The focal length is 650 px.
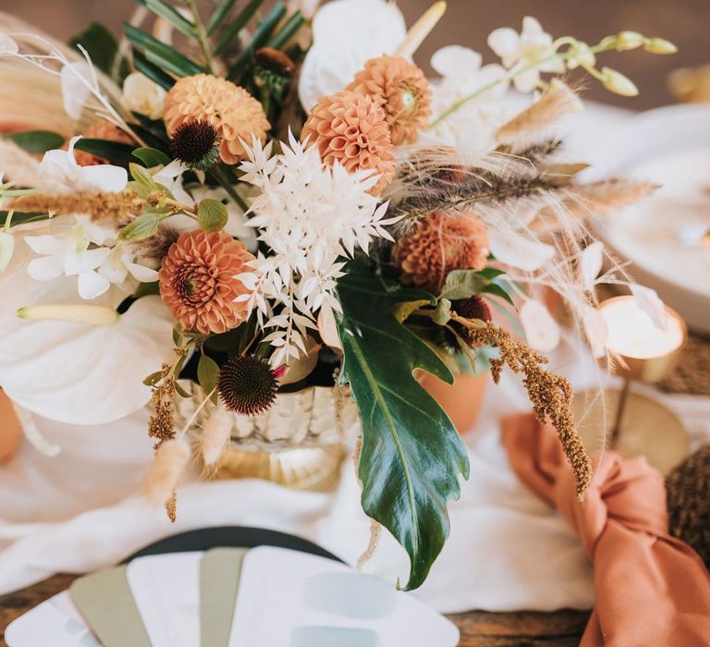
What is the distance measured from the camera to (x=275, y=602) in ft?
1.47

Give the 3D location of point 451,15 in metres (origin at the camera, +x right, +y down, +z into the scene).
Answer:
(0.25, -0.80, 1.68)

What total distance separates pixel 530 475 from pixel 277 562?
0.23 meters

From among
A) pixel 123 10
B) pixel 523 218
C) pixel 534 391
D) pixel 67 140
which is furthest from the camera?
pixel 123 10

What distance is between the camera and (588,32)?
1.66 m

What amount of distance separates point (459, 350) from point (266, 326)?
137mm

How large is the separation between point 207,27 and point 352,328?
0.92 feet

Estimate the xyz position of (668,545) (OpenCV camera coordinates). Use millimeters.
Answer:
(230, 163, 473)

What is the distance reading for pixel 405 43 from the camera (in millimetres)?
461

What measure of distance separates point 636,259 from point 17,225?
53cm

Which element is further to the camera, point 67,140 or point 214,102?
point 67,140

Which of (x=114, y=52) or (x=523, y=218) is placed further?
(x=114, y=52)

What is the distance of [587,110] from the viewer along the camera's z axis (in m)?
0.85

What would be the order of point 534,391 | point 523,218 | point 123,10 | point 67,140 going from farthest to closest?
point 123,10 → point 67,140 → point 523,218 → point 534,391

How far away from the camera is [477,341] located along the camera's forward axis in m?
0.39

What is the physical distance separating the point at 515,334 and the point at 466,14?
4.68 feet

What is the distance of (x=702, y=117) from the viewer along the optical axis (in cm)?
79

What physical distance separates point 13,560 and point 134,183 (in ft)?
1.00

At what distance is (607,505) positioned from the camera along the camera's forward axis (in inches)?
19.7

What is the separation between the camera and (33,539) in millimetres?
481

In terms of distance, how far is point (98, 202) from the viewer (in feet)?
0.96

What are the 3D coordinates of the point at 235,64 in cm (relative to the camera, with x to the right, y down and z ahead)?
(-9, -20, 50)

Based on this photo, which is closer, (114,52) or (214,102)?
(214,102)
